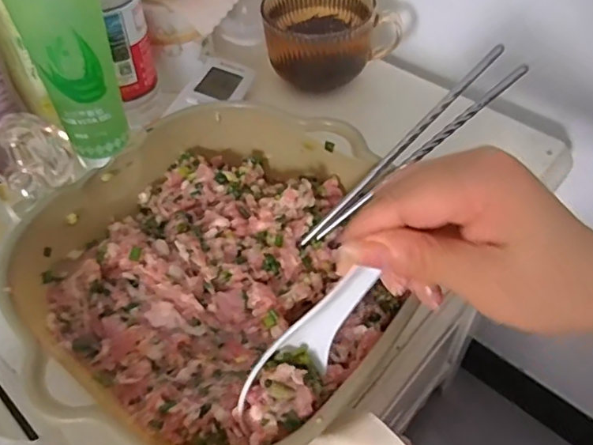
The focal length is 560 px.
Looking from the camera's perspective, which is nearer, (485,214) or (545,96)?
(485,214)

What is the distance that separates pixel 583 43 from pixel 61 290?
1.536 feet

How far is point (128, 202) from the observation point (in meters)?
0.396

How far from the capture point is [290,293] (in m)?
0.343

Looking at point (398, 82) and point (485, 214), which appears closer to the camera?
point (485, 214)

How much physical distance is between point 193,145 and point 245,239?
0.319ft

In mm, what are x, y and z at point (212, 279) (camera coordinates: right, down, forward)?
(-52, 35, 344)

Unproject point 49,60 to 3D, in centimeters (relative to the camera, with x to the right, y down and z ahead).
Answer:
(-17.7, -11.6, 38.6)

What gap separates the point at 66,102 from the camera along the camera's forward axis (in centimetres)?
41.2

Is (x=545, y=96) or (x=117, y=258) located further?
(x=545, y=96)

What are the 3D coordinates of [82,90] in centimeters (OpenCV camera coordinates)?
(-16.0, -9.9, 40.6)

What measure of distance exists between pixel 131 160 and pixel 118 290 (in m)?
0.097

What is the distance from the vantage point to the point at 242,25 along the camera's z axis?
21.21 inches

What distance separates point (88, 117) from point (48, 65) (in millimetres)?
48

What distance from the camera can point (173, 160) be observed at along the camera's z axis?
16.26 inches

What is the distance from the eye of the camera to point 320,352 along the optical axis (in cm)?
28.0

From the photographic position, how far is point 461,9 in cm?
55.5

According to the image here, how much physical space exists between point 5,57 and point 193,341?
0.858 feet

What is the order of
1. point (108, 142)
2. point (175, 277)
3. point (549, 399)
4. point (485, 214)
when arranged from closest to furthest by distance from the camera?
1. point (485, 214)
2. point (175, 277)
3. point (108, 142)
4. point (549, 399)

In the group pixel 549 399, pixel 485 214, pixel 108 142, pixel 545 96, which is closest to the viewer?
pixel 485 214

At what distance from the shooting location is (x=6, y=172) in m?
0.401

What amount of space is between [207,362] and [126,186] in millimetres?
148
